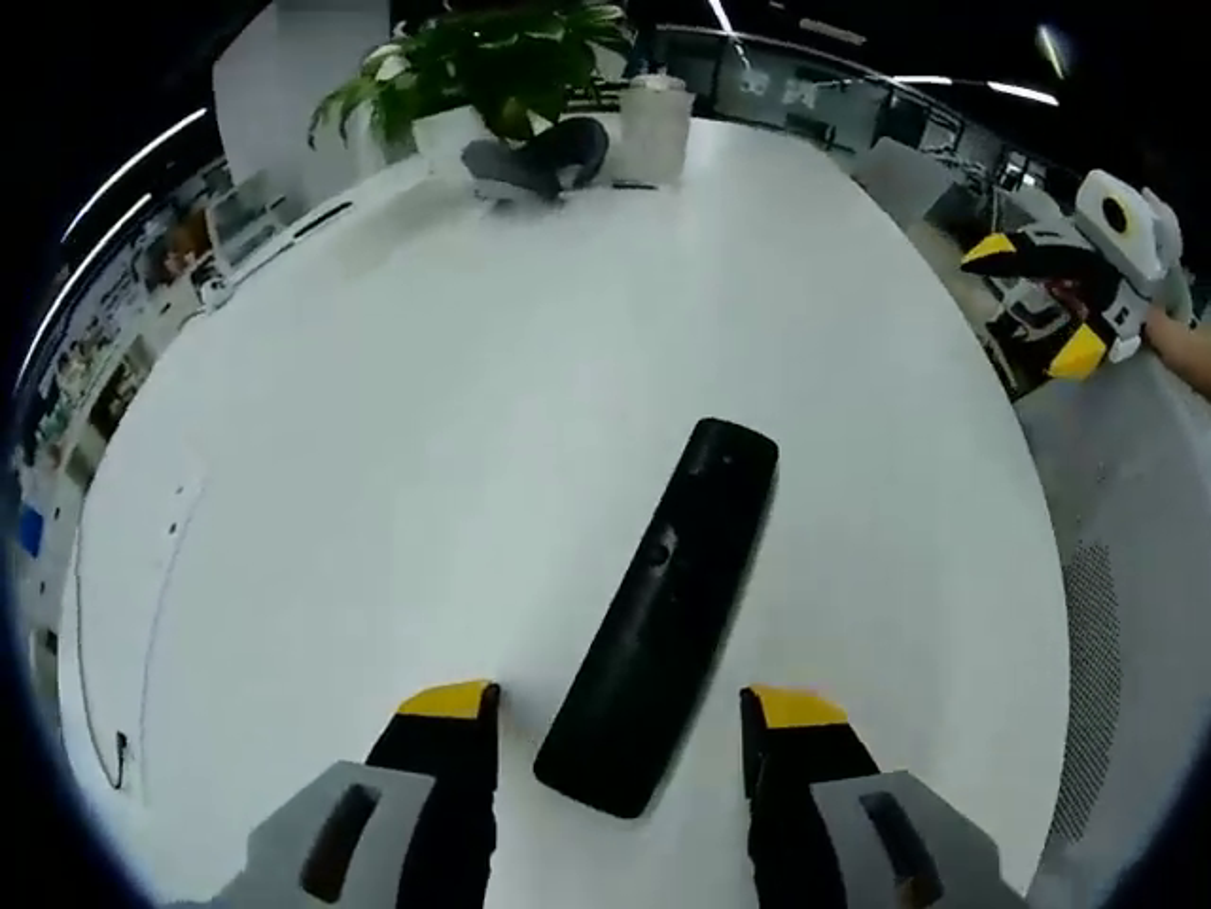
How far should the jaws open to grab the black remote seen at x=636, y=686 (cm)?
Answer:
3.7 centimeters
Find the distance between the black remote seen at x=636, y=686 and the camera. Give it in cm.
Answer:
11.2 centimeters
